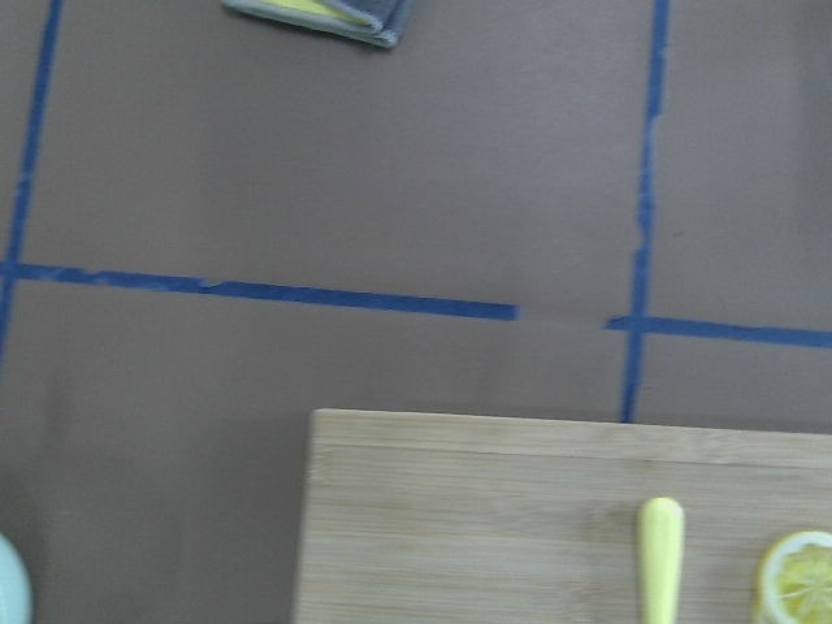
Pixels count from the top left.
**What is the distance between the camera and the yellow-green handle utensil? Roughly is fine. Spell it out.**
Three hundred thirty millimetres.

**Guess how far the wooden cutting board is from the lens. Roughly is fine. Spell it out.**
Three hundred forty-three millimetres.

